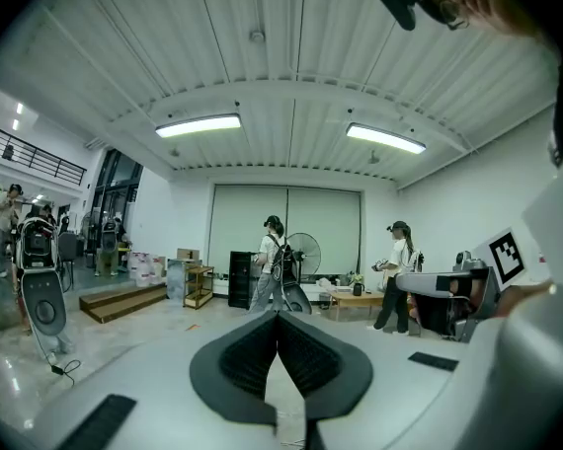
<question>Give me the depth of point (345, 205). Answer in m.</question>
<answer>around 3.398 metres</answer>
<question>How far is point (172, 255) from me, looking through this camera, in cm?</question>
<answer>around 299.8 centimetres</answer>
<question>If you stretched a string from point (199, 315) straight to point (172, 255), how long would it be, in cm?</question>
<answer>around 180.0 centimetres</answer>
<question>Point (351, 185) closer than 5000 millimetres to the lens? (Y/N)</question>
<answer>Y</answer>
